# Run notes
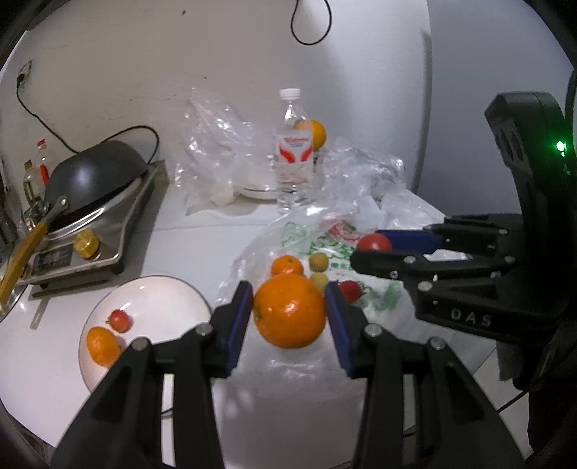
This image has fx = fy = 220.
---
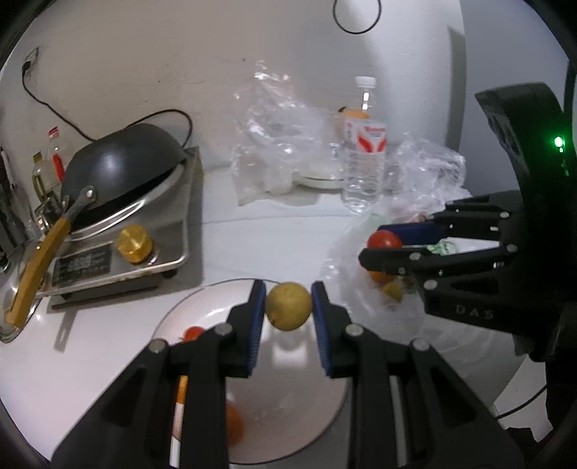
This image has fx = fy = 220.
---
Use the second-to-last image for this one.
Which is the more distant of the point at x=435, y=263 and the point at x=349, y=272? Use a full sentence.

From the camera's viewpoint, the farther of the point at x=435, y=263 and the point at x=349, y=272 is the point at x=349, y=272.

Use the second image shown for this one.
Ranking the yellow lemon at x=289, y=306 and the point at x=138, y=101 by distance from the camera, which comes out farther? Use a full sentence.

Of the yellow lemon at x=289, y=306 and the point at x=138, y=101, the more remote from the camera is the point at x=138, y=101.

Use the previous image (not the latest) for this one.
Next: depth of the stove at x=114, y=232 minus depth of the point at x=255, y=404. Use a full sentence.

With the point at x=255, y=404 set to zero depth, the stove at x=114, y=232 sits at 0.096 meters.

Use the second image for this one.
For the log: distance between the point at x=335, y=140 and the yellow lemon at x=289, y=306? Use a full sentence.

Between the point at x=335, y=140 and the yellow lemon at x=289, y=306, the distance is 0.334 meters.

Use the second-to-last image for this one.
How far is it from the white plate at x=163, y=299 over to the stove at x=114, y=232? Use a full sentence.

The distance of the white plate at x=163, y=299 from the stove at x=114, y=232 is about 0.129 meters.

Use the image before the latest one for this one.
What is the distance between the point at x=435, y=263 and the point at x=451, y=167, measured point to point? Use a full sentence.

The distance of the point at x=435, y=263 from the point at x=451, y=167 is about 0.600 meters.

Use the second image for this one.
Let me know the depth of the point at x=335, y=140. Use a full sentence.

The point at x=335, y=140 has a depth from the camera of 0.359 meters.

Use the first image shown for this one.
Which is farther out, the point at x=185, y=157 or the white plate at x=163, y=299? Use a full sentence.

Of the point at x=185, y=157 and the white plate at x=163, y=299, the one farther from the camera is the point at x=185, y=157.

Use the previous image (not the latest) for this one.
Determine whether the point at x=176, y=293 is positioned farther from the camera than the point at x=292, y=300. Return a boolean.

true

